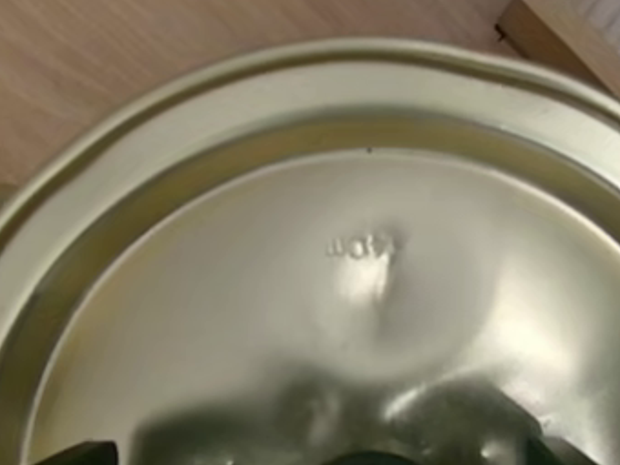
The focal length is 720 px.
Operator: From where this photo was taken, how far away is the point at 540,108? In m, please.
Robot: 0.122 m
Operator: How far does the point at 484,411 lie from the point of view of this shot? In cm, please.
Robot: 12.3 cm
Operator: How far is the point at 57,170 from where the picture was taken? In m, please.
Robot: 0.128 m
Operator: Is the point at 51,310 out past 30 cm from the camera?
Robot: No
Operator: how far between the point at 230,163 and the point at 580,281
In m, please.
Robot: 0.066 m
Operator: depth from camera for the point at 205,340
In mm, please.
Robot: 130 mm
